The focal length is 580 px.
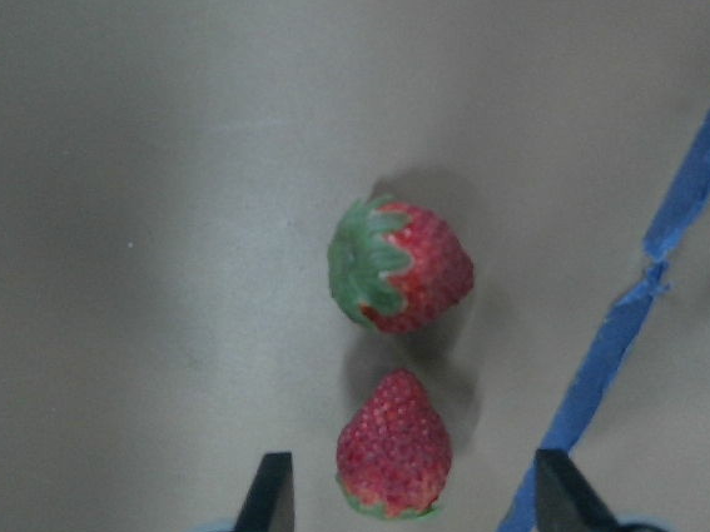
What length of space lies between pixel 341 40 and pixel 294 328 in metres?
0.077

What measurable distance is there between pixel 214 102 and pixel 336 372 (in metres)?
0.080

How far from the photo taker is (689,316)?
146 mm

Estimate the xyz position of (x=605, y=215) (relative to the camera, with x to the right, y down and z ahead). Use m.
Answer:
(0.061, -0.012, 0.140)

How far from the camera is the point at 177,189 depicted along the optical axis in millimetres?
154

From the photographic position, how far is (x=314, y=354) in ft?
0.546

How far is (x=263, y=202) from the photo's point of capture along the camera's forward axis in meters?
0.152

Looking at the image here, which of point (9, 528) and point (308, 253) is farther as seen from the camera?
point (9, 528)

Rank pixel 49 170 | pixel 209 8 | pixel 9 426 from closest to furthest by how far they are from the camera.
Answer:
pixel 209 8 → pixel 49 170 → pixel 9 426

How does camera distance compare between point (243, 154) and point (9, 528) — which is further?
point (9, 528)

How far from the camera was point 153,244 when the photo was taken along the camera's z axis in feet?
0.528

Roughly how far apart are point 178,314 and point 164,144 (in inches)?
1.91

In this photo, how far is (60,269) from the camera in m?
0.168

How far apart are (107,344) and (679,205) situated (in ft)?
0.527

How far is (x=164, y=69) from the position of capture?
0.469ft

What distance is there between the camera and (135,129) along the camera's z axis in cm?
15.0

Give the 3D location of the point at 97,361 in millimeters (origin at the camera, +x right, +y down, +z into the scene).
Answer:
(-78, 29, 178)

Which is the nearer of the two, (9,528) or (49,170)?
(49,170)

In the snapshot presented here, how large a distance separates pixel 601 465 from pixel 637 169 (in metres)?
0.086

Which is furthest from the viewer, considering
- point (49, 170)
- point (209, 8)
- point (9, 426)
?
point (9, 426)

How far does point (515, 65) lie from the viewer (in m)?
0.131

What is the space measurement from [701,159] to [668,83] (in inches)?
0.78

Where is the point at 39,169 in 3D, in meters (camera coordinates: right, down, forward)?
(-0.085, -0.026, 0.158)
